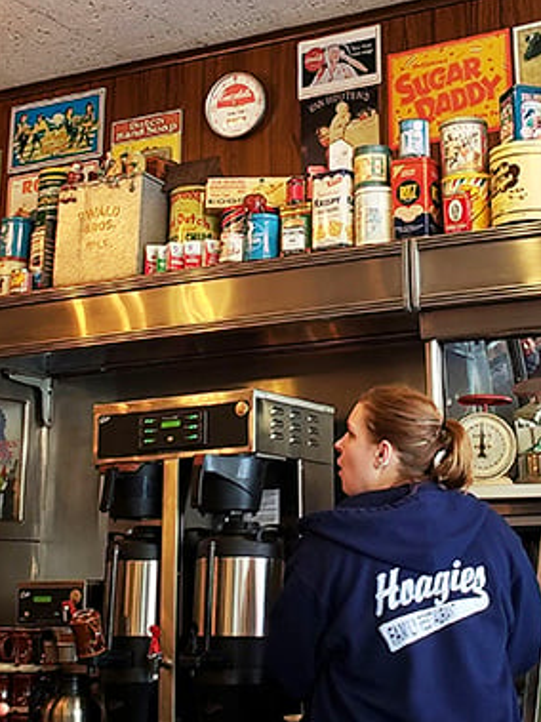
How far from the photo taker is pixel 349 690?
269cm

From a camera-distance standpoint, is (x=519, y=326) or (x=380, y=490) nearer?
(x=380, y=490)

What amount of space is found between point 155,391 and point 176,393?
0.30 feet

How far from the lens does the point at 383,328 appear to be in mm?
4074

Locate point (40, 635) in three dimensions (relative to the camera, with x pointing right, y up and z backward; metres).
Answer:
(-0.70, -0.83, -4.34)

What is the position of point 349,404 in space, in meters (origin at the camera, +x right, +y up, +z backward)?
(0.25, -0.14, -4.33)

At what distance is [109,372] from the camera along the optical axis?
483 cm

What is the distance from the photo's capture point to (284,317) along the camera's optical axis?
13.0 feet

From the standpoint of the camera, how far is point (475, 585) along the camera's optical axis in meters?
2.76

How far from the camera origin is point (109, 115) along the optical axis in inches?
197

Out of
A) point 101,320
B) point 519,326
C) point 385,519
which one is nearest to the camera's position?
point 385,519

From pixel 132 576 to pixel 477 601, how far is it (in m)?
1.40

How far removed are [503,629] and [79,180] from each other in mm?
2431

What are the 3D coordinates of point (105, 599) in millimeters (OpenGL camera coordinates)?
(-465, -671, -3995)

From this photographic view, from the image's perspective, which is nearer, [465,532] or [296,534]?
[465,532]

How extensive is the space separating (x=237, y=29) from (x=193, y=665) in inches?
83.9

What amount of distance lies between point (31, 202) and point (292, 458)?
167cm

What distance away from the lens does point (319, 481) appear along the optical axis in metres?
4.13

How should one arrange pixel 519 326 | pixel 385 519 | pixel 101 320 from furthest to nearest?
pixel 101 320, pixel 519 326, pixel 385 519

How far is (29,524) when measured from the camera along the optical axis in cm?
483

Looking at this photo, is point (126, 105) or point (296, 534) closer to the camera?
point (296, 534)

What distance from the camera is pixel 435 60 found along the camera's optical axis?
14.2 ft

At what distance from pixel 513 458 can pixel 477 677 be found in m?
1.06
